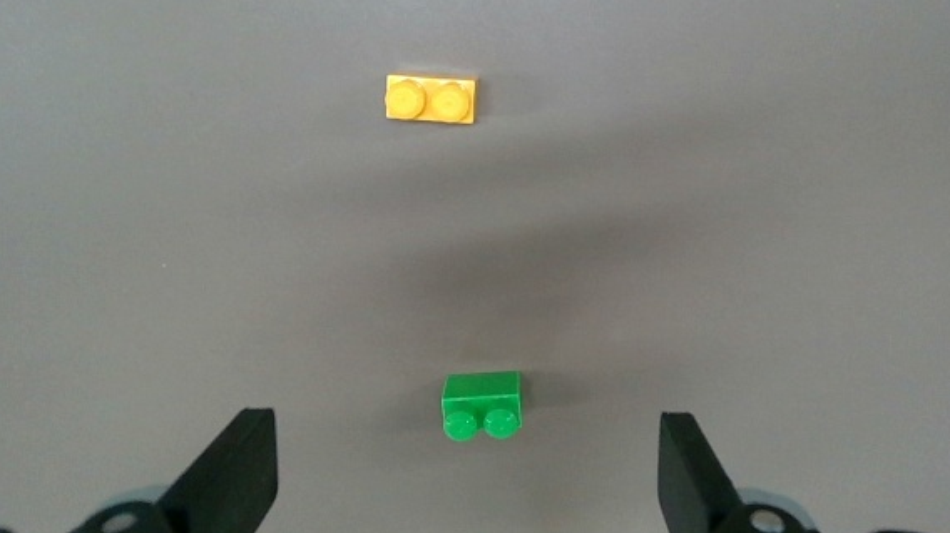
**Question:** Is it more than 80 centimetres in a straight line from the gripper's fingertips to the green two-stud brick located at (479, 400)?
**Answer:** Nope.

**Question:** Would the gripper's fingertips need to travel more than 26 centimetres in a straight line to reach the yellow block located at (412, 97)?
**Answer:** Yep.

